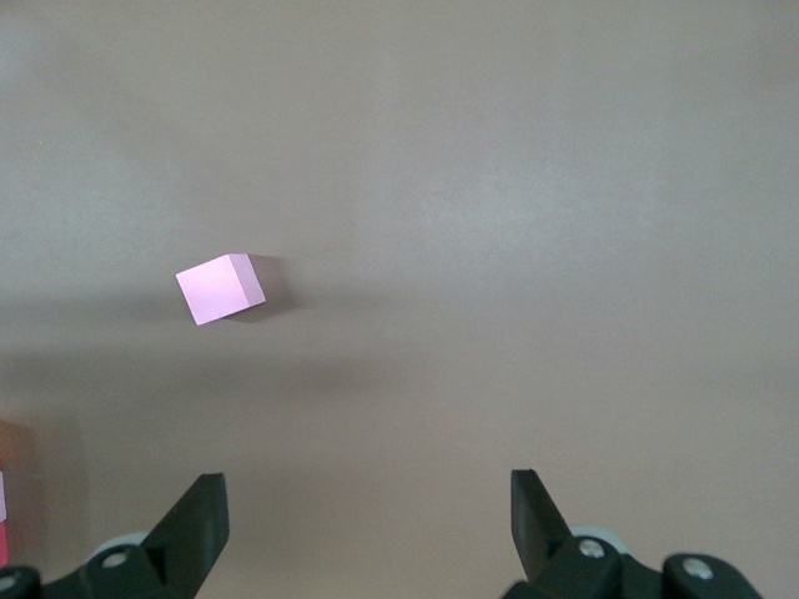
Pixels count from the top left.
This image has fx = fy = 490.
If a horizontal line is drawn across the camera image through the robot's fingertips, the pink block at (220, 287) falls above it.
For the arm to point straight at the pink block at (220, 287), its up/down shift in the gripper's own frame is 3.5 cm up.
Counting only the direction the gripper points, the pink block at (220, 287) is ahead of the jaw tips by 34.7 cm.
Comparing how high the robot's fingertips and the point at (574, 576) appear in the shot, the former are higher.
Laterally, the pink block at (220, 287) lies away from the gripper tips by 17.6 cm left.
